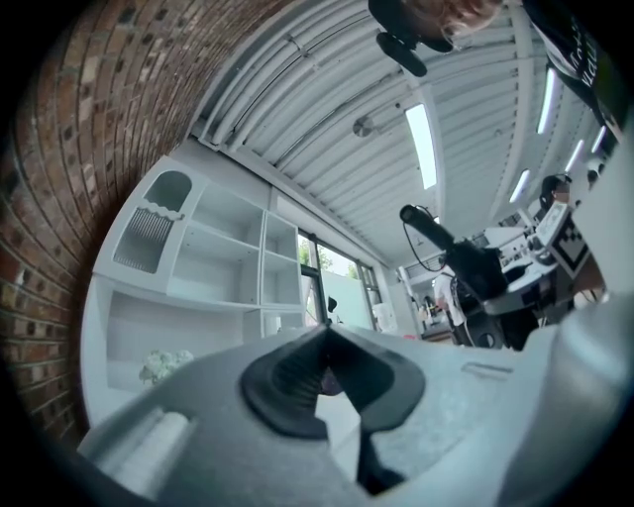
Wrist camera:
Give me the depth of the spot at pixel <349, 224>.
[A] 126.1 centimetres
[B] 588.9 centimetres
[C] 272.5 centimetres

C

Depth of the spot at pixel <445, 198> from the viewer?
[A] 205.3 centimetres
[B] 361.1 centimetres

A

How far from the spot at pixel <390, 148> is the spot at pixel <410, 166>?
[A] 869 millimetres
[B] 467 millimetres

B

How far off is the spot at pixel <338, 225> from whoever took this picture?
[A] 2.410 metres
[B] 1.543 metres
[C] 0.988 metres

A

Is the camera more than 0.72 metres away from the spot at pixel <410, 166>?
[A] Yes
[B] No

A

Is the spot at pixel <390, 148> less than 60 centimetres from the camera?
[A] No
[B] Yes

A

